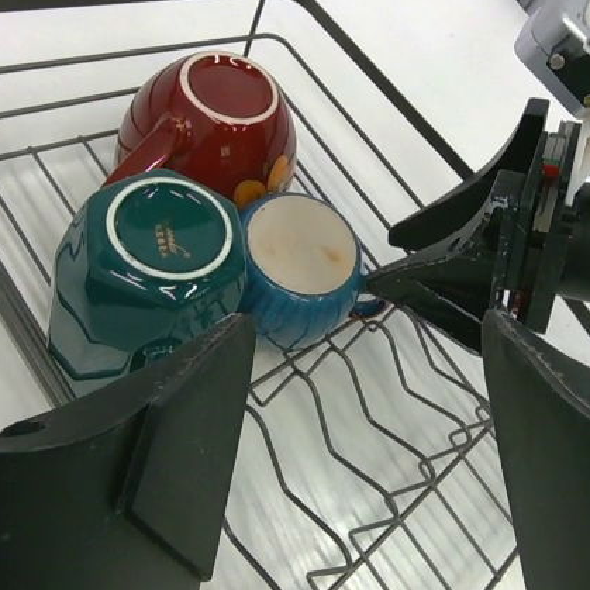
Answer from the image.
- Left or right: which lateral move takes the gripper away from the teal mug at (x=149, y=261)?
- right
- In the picture, would the blue cup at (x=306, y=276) be moved right or left to get to the teal mug?
- left
- Does forward motion of 40 mm put the gripper's fingertips on the far side of the point level with the blue cup? Reply YES or NO.
- NO
